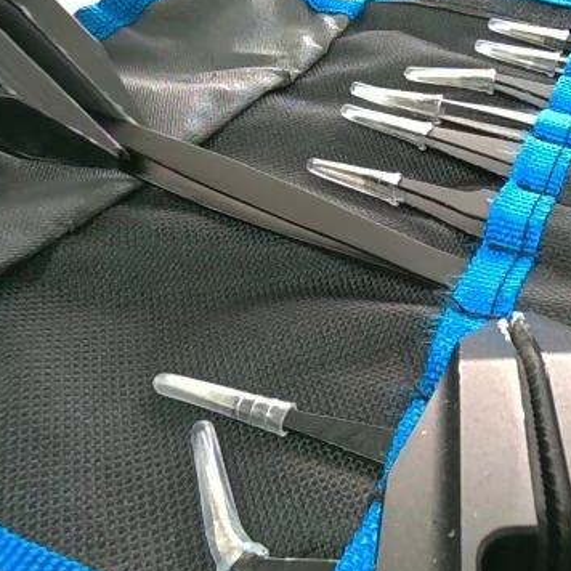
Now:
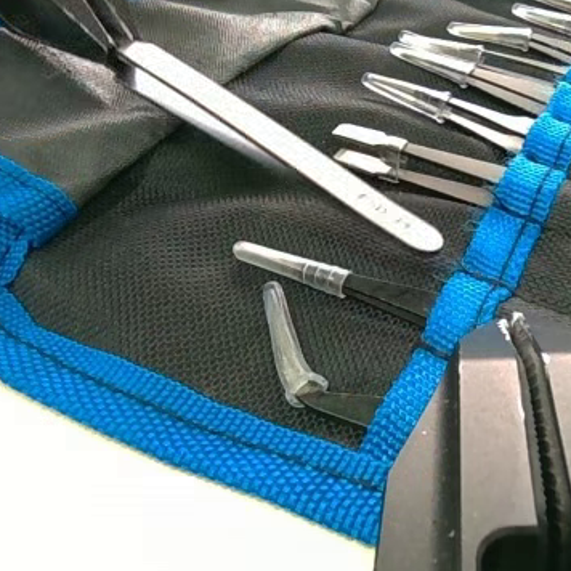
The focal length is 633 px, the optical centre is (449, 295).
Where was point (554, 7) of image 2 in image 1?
[521, 40]
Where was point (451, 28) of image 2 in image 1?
[408, 73]
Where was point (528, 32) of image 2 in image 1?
[492, 74]
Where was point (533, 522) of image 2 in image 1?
on the gripper
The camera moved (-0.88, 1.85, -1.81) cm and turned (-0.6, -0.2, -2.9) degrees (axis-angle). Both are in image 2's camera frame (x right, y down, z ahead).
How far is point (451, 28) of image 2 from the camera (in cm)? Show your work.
Match in image 1: (408, 73)
Lens distortion: small
Without the rotation = (408, 73) rotated by (0.6, 0.2, 2.9) degrees = (422, 64)
Disparity in y = 64 − 28 = 36 px
Pixels from centre = 64 − 295 = -231 px
Depth = (focal length × move down − pixels from centre × move ahead) ÷ disparity = (633 × 1.85 − (-231) × (-1.81)) ÷ 36 = (1171.05 − 418.11) ÷ 36 = 752.94 ÷ 36 = 20.9 cm
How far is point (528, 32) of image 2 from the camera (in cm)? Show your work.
Match in image 1: (492, 74)
Lens distortion: small
Without the rotation = (492, 74) rotated by (0.6, 0.2, 2.9) degrees = (506, 69)
Disparity in y = 69 − 32 = 37 px
Pixels from centre = 69 − 295 = -226 px
Depth = (focal length × move down − pixels from centre × move ahead) ÷ disparity = (633 × 1.85 − (-226) × (-1.81)) ÷ 37 = (1171.05 − 409.06) ÷ 37 = 761.99 ÷ 37 = 20.6 cm
